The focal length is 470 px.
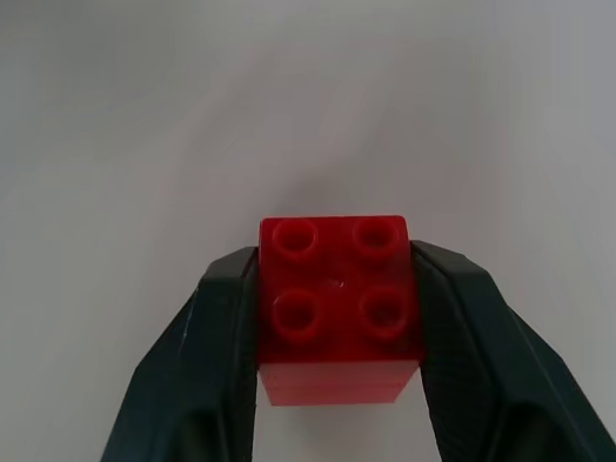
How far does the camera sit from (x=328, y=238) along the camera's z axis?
9.0 cm

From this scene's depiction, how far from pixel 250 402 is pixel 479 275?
0.133 feet

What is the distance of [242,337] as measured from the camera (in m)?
0.067

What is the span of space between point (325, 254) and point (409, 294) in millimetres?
17

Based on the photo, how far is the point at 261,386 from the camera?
9.3 cm

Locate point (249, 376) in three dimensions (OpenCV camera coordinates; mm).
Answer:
(-9, 22, 72)

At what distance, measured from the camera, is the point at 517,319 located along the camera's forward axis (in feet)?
0.226

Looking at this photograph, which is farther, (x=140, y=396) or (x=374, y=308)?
(x=374, y=308)

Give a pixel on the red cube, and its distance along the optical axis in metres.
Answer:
(337, 302), 0.085 metres

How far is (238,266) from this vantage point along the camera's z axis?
0.079 metres

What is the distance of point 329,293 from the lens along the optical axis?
85 millimetres

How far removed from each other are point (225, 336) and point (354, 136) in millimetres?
112

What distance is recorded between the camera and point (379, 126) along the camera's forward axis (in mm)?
163

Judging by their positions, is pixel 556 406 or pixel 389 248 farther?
pixel 389 248

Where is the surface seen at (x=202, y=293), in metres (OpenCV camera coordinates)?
(-0.016, 0.009, 0.070)

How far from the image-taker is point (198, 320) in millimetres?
66
